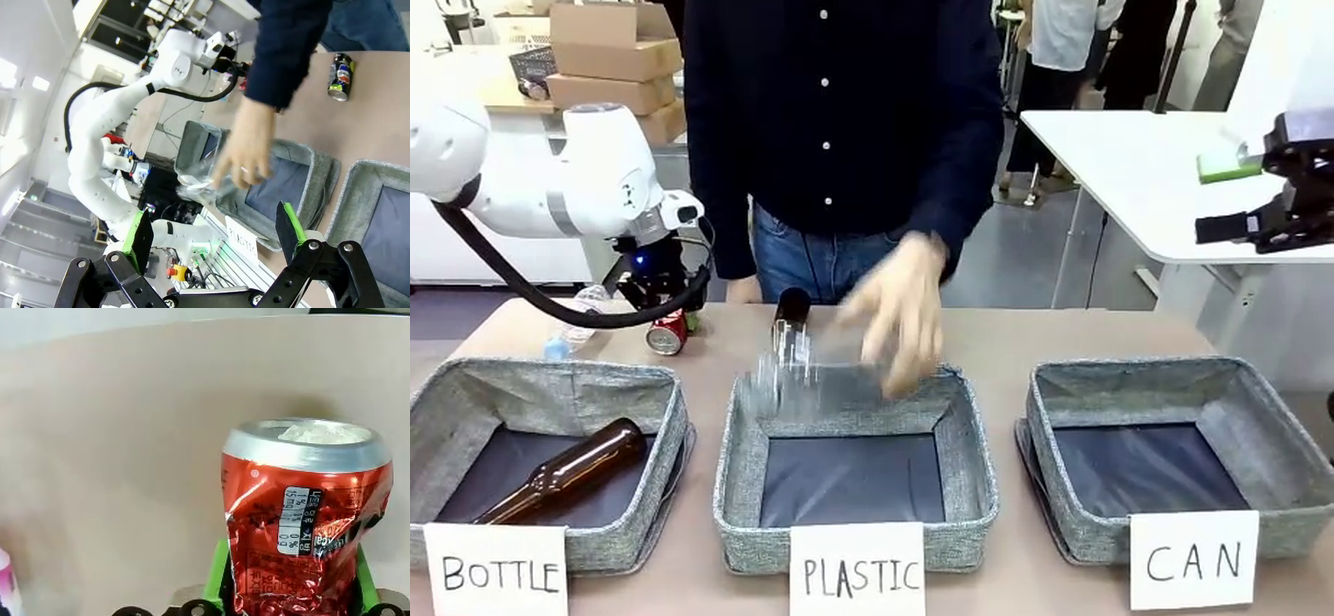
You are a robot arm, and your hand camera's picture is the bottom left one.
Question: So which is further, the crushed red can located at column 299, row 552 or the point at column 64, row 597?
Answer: The point at column 64, row 597 lies farther out.

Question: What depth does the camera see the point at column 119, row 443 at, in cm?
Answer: It's 15.7 centimetres away.

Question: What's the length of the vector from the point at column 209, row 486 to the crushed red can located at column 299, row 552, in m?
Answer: Roughly 0.062 metres in a straight line.

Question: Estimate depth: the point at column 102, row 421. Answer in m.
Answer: The depth is 0.155 metres.

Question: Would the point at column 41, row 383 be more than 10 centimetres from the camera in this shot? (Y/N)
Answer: Y

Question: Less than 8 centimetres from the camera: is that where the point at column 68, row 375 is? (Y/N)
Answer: N

